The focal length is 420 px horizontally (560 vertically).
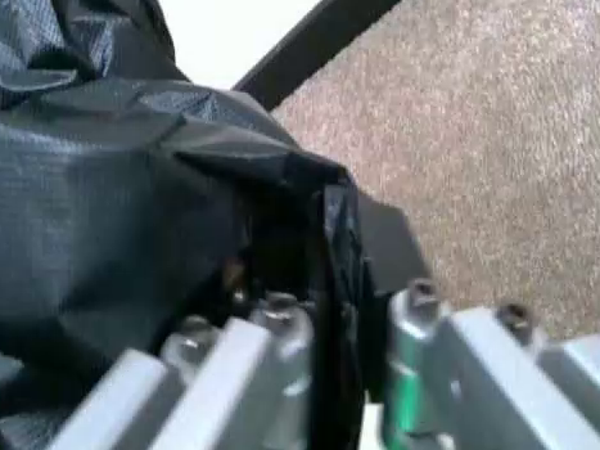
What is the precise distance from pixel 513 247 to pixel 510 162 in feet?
0.16

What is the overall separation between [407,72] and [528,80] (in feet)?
0.35

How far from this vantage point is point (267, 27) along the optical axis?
0.44 m

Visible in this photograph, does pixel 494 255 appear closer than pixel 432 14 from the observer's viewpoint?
Yes

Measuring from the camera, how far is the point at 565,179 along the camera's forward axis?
27.4 cm

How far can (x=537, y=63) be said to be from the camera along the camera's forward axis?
306 millimetres

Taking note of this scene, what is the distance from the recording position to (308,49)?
17.91 inches

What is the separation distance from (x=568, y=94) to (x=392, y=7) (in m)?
0.18

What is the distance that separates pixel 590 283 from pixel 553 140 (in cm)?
7.6

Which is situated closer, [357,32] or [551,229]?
[551,229]

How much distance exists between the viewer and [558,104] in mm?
290

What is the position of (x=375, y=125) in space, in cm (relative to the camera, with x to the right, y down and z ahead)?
(7.1, -7.2, 39.9)

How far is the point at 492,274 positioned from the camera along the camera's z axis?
0.29m

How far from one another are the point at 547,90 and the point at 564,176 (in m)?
0.05

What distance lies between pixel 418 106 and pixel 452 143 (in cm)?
4.9

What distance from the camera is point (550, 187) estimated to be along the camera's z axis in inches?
11.00

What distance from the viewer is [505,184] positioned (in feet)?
0.98

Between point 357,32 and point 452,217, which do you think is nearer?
point 452,217

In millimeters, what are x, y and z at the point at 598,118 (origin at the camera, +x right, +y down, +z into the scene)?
(188, -51, 271)

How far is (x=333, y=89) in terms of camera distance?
45.0 cm

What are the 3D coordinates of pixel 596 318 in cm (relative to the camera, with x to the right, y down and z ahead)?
(16.5, 3.9, 24.4)
